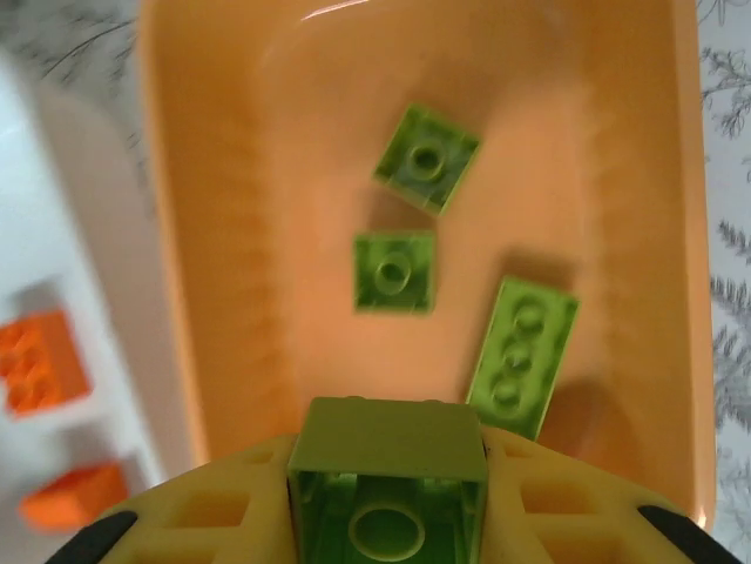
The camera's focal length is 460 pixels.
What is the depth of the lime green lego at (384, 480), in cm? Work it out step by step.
Physical size: about 3.0 cm
Opposite edges: (288, 480), (486, 480)
Size in pixels = 486 - 288 = 198 px
Distance from the camera = focal length * physical size / size in pixels = 460 * 3.0 / 198 = 7.0 cm
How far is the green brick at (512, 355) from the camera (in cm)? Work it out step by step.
Physical size: about 3.0 cm
Opposite edges: (483, 346), (557, 369)
Size in pixels = sqrt((557 - 483)^2 + (369 - 346)^2) = 77 px
Distance from the camera = focal length * physical size / size in pixels = 460 * 3.0 / 77 = 17.9 cm
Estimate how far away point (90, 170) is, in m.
0.183
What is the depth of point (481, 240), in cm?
19.4
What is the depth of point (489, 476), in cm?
7.0
